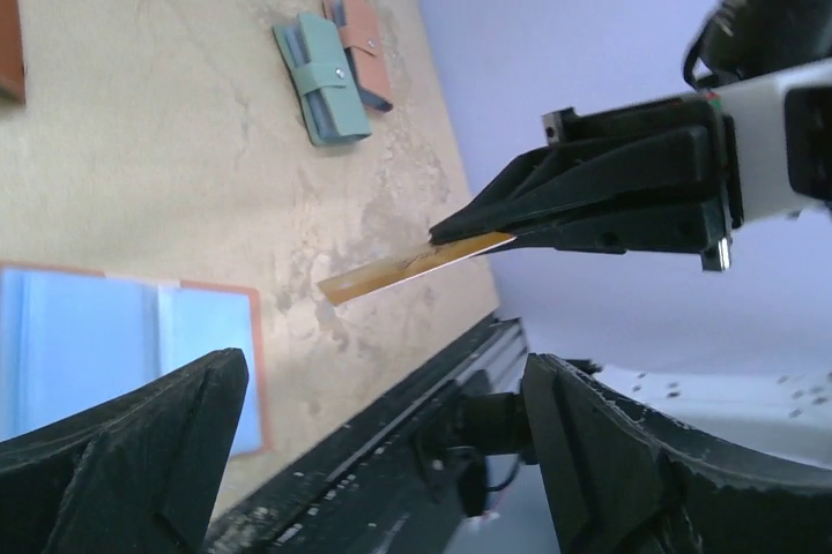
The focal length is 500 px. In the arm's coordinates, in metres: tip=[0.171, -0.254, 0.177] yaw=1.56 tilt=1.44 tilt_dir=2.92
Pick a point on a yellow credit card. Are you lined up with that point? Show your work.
Yellow credit card: pixel (390, 270)
Spot straight below the gripper: (80, 421)
Gap right in the image ≈ 0.049 m
Gap up in the image ≈ 0.064 m
Image right, in the arm's axes = (cos(yaw), sin(yaw)) = (cos(1.56), sin(1.56)) = (0.011, 1.000)
Image up, in the arm's axes = (-sin(yaw), cos(yaw)) = (-1.000, 0.011)
Move = gap right × image right + gap up × image up = 0.049 × (0.011, 1.000) + 0.064 × (-1.000, 0.011) = (-0.063, 0.050) m
Goal = tip + move = (0.171, -0.254) + (-0.063, 0.050) = (0.108, -0.204) m
Distance to move = √((-0.063)² + 0.050²) = 0.080 m
Lined up (within 0.02 m)? 0.080 ≥ 0.02, so no
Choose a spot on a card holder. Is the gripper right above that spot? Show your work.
Card holder: pixel (309, 39)
Spot straight below the gripper: (80, 421)
Gap right in the image ≈ 0.069 m
Gap up in the image ≈ 0.320 m
Image right, in the arm's axes = (cos(yaw), sin(yaw)) = (cos(1.56), sin(1.56)) = (0.011, 1.000)
Image up, in the arm's axes = (-sin(yaw), cos(yaw)) = (-1.000, 0.011)
Move = gap right × image right + gap up × image up = 0.069 × (0.011, 1.000) + 0.320 × (-1.000, 0.011) = (-0.319, 0.073) m
Goal = tip + move = (0.171, -0.254) + (-0.319, 0.073) = (-0.148, -0.181) m
Distance to move = √((-0.319)² + 0.073²) = 0.327 m
Lined up (within 0.02 m)? 0.327 ≥ 0.02, so no
